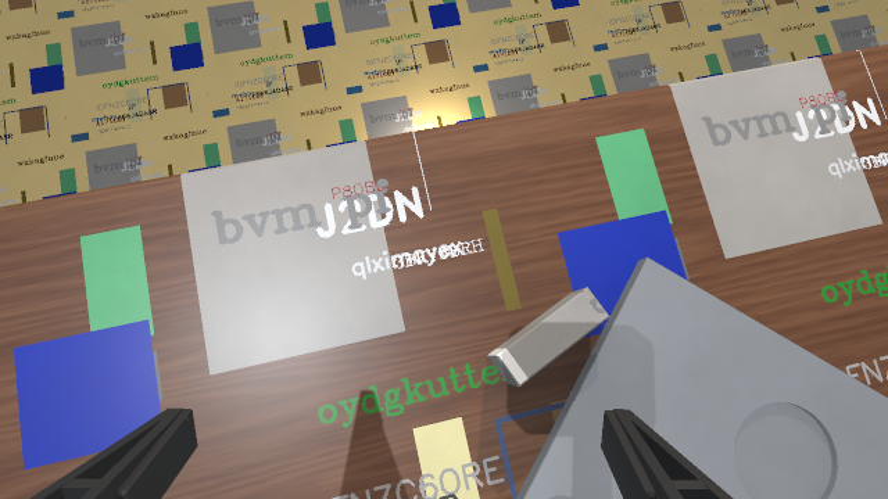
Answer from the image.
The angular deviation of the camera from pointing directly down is 12°.
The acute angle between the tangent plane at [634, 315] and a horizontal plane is 0°.
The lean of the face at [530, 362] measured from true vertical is 90°.
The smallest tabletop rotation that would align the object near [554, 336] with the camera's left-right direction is 36°.
